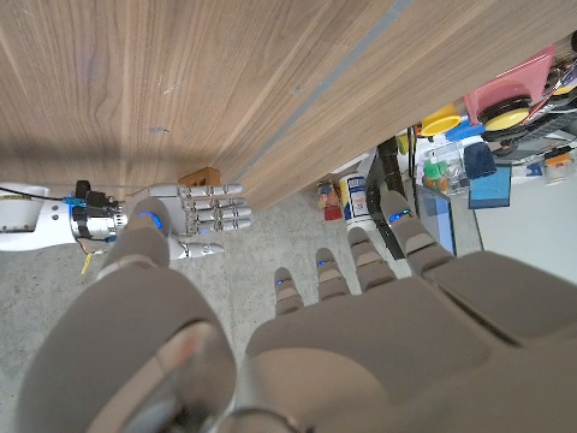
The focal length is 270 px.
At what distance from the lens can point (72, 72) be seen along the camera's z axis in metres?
0.283

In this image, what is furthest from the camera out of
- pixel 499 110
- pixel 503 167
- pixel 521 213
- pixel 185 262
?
pixel 521 213

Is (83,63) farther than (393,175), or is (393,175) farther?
(393,175)

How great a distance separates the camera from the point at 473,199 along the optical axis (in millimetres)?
1472

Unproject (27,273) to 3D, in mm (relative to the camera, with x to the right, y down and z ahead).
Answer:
(-659, 132, 599)

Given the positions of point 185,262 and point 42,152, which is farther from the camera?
point 185,262

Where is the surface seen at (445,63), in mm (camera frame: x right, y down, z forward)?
(214, -194, 406)

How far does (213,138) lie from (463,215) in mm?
2025

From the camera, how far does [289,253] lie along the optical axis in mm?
1059

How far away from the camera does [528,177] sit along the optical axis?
67.08 inches

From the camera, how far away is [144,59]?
28.8 centimetres

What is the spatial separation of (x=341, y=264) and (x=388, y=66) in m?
0.906

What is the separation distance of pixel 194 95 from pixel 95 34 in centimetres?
12.6

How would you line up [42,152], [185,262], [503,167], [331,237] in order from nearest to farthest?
[42,152]
[185,262]
[331,237]
[503,167]

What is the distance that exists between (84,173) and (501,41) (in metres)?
0.709

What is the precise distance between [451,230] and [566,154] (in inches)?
36.72

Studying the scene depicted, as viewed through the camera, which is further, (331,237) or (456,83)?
(331,237)

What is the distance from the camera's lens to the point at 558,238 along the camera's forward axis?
1.722m

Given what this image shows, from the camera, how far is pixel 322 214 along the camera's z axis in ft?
4.001

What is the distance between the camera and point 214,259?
2.901ft

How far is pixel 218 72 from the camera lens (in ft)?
1.086

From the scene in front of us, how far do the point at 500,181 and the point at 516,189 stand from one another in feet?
1.536

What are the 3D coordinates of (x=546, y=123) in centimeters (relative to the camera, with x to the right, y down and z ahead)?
(74.3, -24.6, 87.6)
